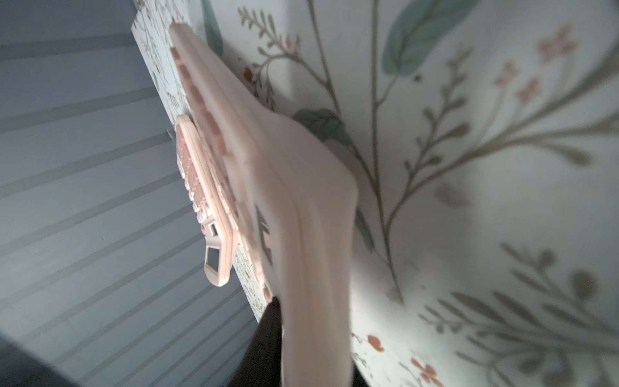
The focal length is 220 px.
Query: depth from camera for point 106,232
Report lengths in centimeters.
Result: 28.6
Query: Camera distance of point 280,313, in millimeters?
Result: 84
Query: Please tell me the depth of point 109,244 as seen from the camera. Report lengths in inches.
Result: 11.5
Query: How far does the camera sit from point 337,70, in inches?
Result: 2.5
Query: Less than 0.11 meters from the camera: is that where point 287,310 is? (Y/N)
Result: Y
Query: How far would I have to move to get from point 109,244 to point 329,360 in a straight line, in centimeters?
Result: 35.2
